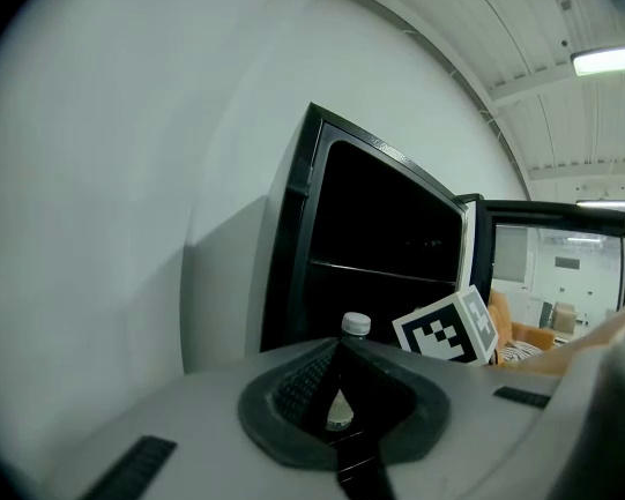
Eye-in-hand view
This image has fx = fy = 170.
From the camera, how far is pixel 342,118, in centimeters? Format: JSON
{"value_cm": 17.7}
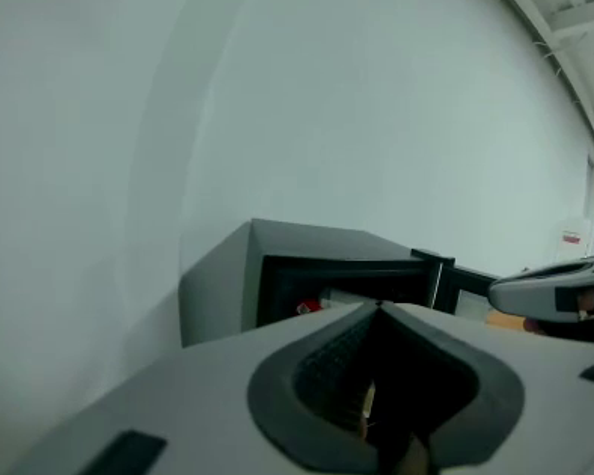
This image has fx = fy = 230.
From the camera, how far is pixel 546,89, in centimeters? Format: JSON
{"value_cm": 85.3}
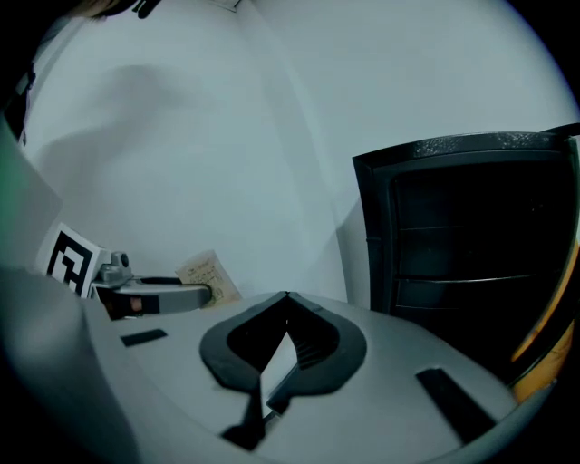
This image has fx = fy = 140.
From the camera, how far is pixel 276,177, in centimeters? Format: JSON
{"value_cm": 49.2}
